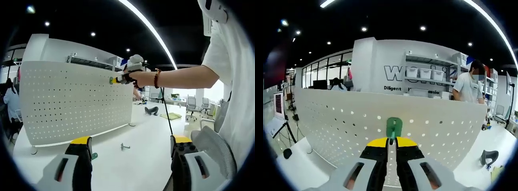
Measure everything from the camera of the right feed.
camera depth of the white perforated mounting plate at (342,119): 148 millimeters
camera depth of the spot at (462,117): 112 millimeters
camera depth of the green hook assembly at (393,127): 131 millimeters
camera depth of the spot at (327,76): 3350 millimeters
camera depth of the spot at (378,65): 2495 millimeters
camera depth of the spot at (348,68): 2210 millimeters
